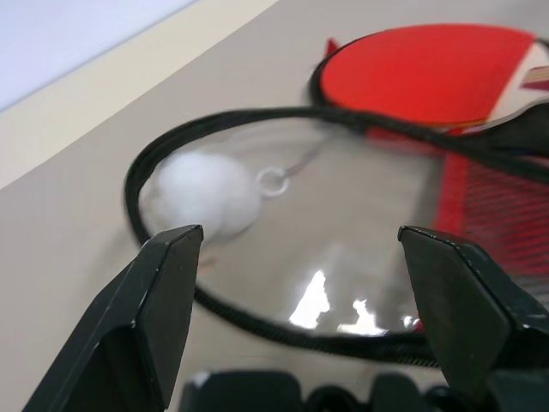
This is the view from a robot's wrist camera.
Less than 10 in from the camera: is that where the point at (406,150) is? Yes.
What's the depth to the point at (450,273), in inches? Estimated at 2.9 in.
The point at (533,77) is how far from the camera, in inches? Approximately 9.2 in.
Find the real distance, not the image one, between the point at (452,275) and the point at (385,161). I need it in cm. Around 15.9 cm.
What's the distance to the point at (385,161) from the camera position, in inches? The camera is 8.7 in from the point at (385,161).
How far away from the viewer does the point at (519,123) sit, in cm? Maybe 20.8 cm.
